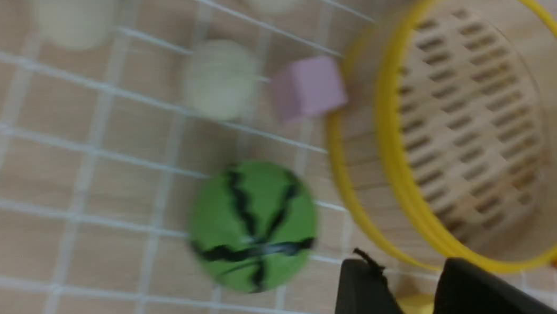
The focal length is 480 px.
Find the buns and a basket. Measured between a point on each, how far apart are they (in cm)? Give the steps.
Buns: pixel (74, 10), depth ≈ 27.2 cm
Basket: pixel (388, 153), depth ≈ 29.8 cm
Difference in the image plane ≈ 20.3 cm
Depth difference = 29.8 − 27.2 = 2.6 cm
Total distance = √(difference in the image plane² + depth difference²) = √(20.3² + 2.6²) = 20.5 cm
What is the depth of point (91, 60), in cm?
29.2
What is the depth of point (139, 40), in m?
0.307
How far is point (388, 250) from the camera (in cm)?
35.1
